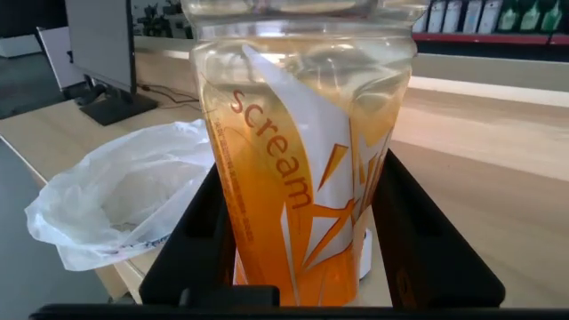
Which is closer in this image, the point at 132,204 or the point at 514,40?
the point at 132,204

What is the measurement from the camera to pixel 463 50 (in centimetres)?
166.9

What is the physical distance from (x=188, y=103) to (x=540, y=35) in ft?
5.38

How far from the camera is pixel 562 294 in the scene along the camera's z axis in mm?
282

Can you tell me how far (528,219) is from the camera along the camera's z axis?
0.36 meters

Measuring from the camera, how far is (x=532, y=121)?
1.346 ft

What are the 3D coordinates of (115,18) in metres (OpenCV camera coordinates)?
(-0.412, -0.350, 0.708)

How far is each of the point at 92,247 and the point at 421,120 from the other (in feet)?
1.76

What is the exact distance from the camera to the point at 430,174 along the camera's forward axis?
45.8 centimetres

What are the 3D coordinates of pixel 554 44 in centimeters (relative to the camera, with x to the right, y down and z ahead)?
(133.3, -56.6, 140.9)

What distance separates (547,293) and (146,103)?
3.201 feet

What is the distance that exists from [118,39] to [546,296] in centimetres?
91.7

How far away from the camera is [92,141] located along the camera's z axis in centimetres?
74.4

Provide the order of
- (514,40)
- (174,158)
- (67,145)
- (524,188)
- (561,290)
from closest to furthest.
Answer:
(561,290) < (524,188) < (174,158) < (67,145) < (514,40)

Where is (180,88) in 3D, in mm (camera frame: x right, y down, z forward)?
(-353, -249, 1004)

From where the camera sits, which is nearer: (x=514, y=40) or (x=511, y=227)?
(x=511, y=227)

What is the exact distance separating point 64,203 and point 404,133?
1.927 ft

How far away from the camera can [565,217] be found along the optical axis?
363 millimetres

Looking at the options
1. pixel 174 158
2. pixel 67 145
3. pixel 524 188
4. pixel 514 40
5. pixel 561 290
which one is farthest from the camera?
pixel 514 40

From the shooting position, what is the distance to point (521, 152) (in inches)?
17.19

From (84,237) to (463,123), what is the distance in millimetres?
593

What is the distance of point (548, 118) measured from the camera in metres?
0.40

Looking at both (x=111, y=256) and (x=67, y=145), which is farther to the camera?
(x=67, y=145)
